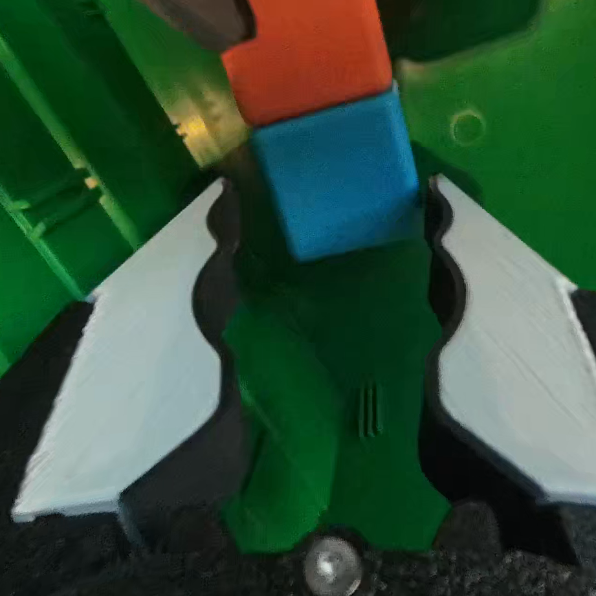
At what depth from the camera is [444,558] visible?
0.181 ft

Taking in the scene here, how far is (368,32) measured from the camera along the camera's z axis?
0.119 metres

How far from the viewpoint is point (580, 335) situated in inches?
3.26

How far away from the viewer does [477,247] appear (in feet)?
0.336

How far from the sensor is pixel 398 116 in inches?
5.12

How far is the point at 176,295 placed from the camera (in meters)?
0.095

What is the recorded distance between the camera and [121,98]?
0.162 metres
